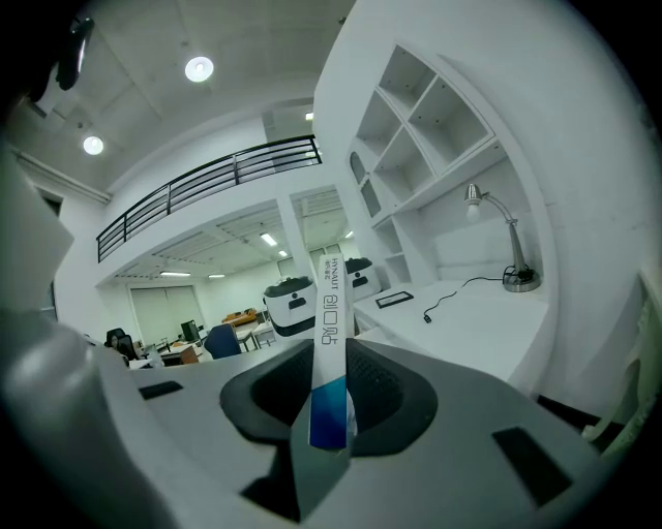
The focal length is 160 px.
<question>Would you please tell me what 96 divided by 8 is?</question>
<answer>It is 12.</answer>
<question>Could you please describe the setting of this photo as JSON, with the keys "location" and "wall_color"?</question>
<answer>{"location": "indoors", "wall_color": "white"}</answer>
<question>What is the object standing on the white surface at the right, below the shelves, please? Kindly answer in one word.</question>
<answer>Lamp</answer>
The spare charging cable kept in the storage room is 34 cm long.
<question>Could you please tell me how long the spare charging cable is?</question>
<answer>34 cm</answer>
<question>Distance from camera: which is greater, the packet located at 331,332 or the spot at 288,128? Format: JSON</question>
<answer>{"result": "spot at 288,128"}</answer>
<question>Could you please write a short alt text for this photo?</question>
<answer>A gripper holds a slim white and blue packet in a bright white room with a railed upper level.</answer>
